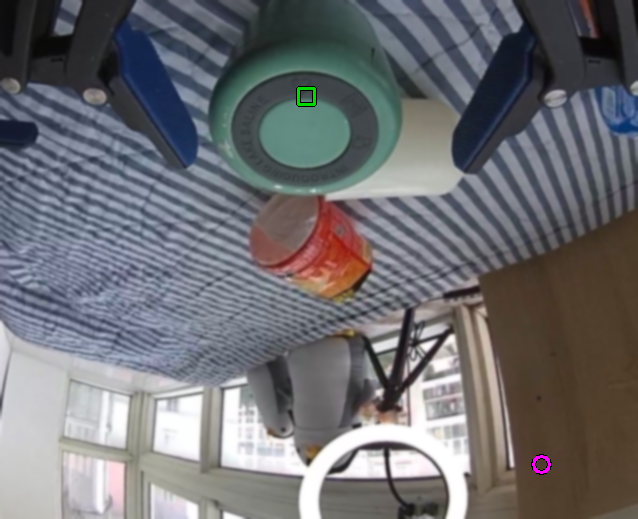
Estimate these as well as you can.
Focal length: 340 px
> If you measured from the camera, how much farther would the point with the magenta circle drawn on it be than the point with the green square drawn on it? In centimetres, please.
22.1 centimetres
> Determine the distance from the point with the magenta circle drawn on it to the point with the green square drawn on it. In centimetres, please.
50.5 centimetres
